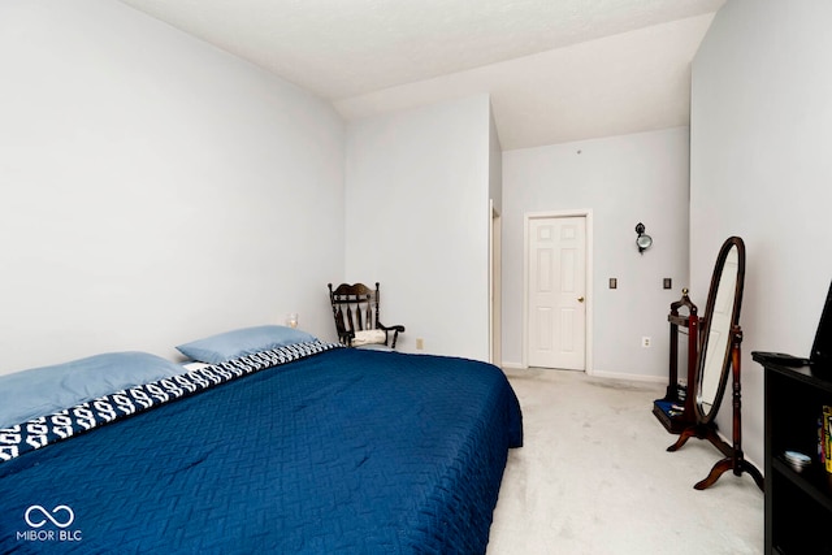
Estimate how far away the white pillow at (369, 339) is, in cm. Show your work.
Edges: (352, 339), (386, 337)
Real span ≈ 33.9 cm
Apparent span = √((386 − 352)² + (339 − 337)²) = 34 px
Focal length ≈ 340 px
Distance from the camera = focal length × real span / apparent span = 340 × 33.9 / 34 = 339.0 cm
